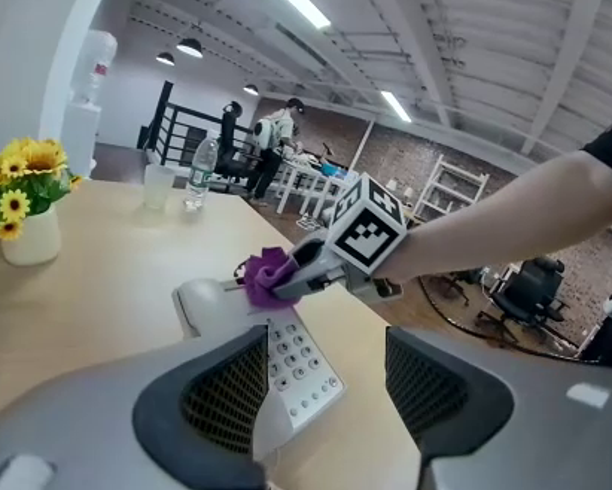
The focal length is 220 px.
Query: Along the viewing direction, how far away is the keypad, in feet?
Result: 1
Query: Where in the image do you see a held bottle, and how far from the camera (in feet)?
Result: Not in frame.
